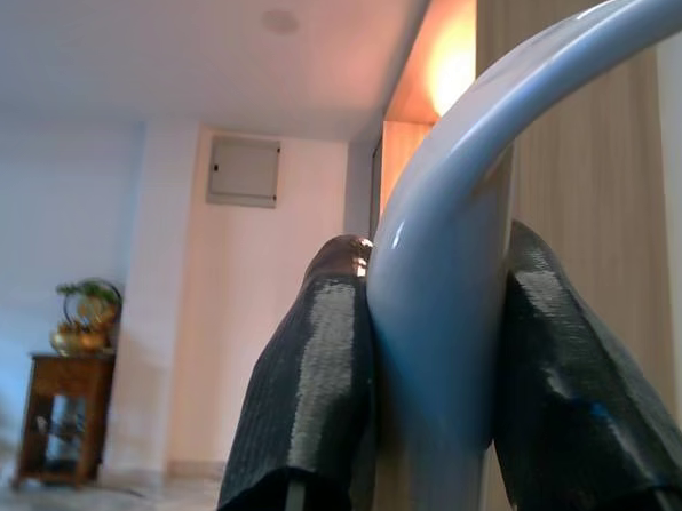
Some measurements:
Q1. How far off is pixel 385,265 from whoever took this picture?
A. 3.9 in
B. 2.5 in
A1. B

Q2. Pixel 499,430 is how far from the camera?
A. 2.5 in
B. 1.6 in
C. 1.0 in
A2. A

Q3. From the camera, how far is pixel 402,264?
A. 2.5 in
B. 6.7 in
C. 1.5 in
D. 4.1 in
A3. A

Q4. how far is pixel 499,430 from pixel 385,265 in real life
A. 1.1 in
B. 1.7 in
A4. A

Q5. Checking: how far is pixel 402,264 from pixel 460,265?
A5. 0.3 in.

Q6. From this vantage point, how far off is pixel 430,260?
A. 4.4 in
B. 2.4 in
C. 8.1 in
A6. B

